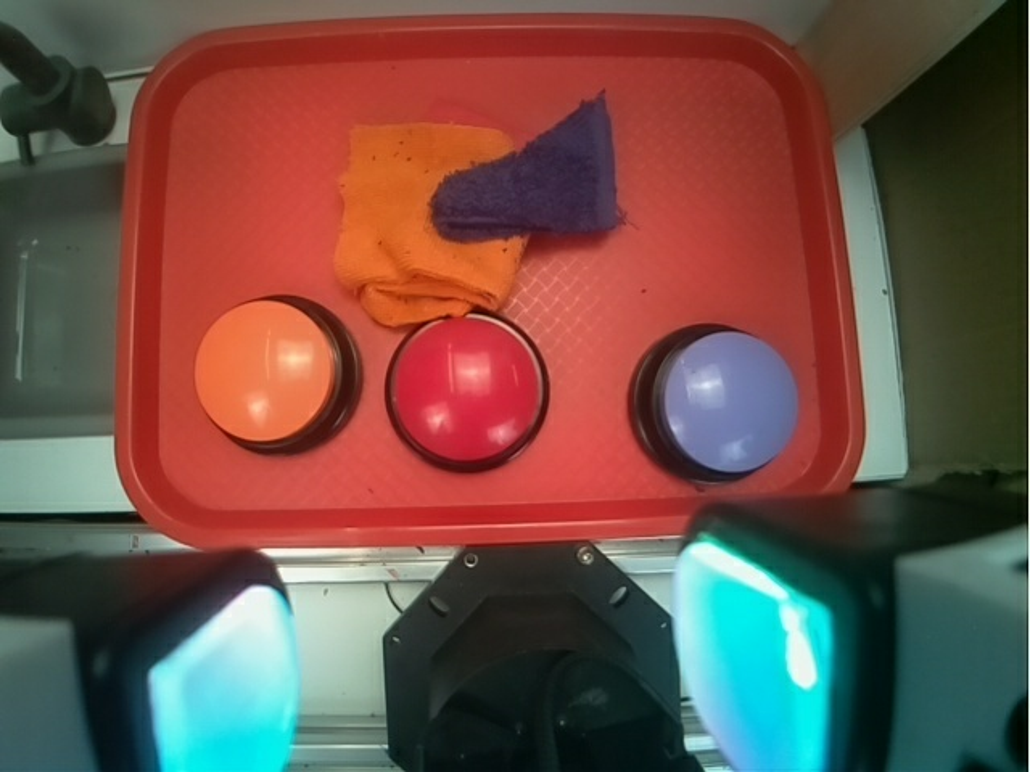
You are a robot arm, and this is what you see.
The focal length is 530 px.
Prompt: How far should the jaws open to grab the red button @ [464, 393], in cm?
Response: approx. 8.6 cm

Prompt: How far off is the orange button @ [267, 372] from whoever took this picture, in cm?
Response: approx. 27.8 cm

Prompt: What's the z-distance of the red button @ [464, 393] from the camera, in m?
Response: approx. 0.280 m

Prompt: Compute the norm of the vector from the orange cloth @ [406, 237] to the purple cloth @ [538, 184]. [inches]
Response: approx. 3.0 in

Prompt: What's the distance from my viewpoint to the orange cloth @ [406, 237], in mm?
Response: approx. 289 mm

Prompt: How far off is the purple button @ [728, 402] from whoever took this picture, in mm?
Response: approx. 279 mm

